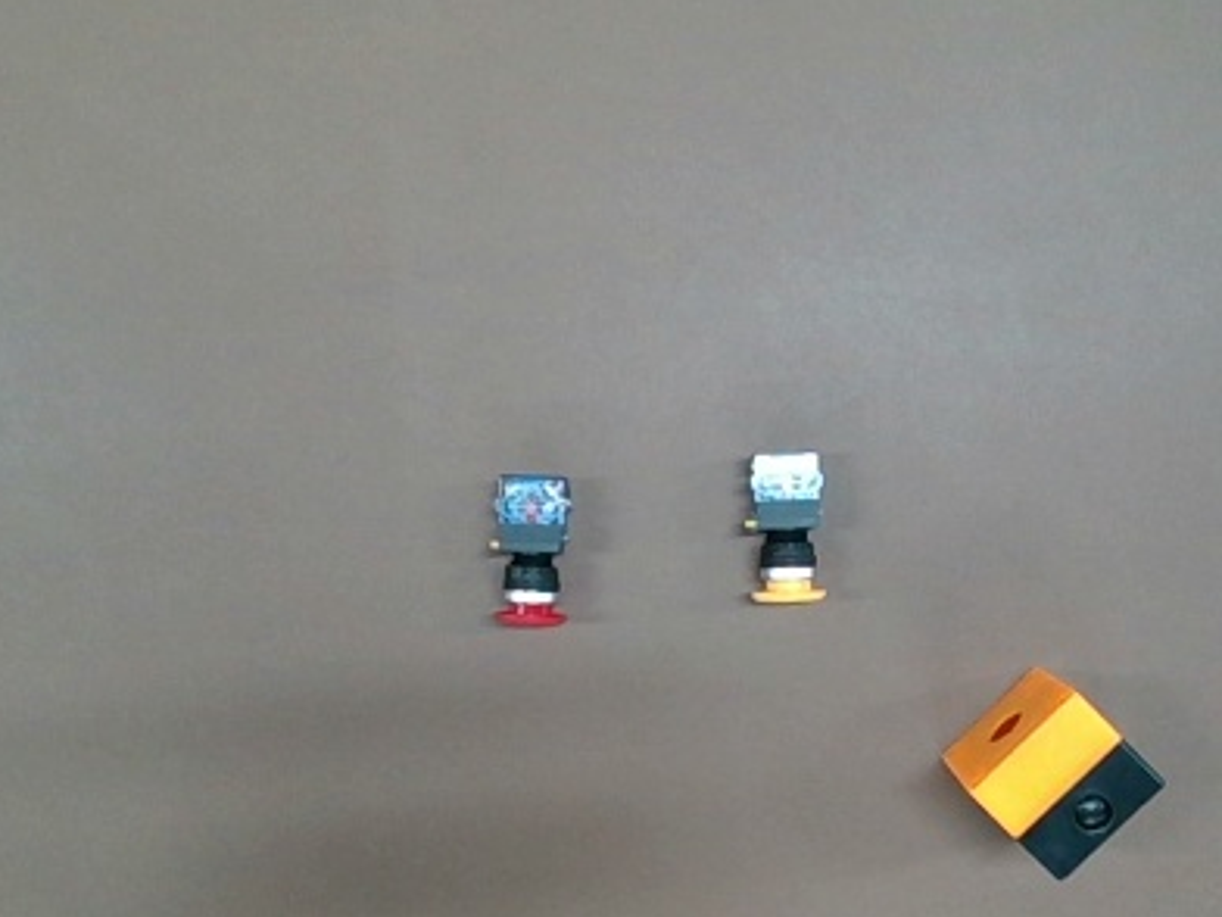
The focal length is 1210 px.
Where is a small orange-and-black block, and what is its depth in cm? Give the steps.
Pixel: (1045, 765)
Edges: (993, 709), (1111, 833)
Apparent size = √((1111 − 993)² + (833 − 709)²) = 171 px
True size ≈ 8.7 cm
Depth = focal length × true size ÷ apparent size = 1210 × 8.7 ÷ 171 = 61.6 cm
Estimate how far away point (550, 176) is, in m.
0.625
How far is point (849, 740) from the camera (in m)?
0.659
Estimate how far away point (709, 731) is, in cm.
66.0
